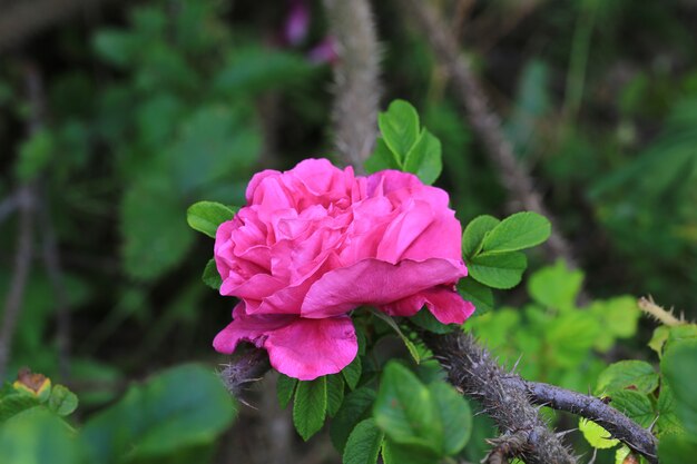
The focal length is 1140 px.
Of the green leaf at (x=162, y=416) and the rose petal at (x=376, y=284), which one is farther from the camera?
The rose petal.
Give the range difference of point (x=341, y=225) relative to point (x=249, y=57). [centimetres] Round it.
About -42 cm.
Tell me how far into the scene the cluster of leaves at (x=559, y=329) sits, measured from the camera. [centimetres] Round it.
About 55 cm.
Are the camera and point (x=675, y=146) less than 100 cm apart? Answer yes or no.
Yes.
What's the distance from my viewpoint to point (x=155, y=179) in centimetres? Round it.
About 76 cm.
